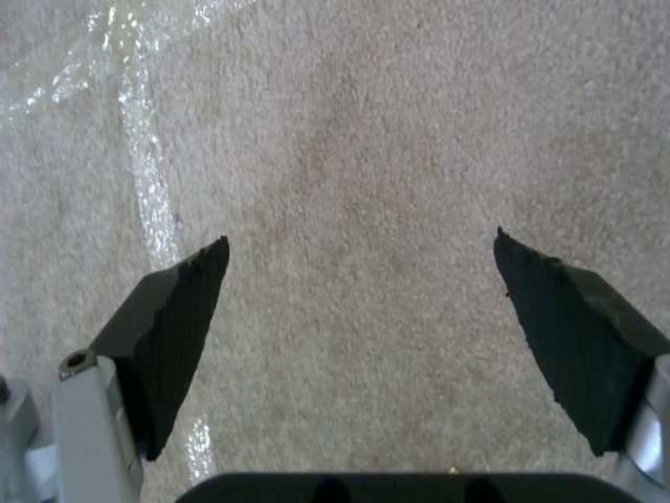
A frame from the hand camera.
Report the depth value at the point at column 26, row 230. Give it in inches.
It's roughly 16.1 inches from the lens.
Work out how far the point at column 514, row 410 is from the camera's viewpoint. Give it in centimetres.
I'd say 20.4 centimetres.
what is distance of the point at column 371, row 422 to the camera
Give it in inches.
It's 9.7 inches away.
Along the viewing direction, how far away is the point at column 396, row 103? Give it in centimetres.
About 20.1 centimetres from the camera.
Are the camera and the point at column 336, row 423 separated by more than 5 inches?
yes
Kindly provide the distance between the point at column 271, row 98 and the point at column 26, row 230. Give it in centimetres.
Approximately 38.3 centimetres.
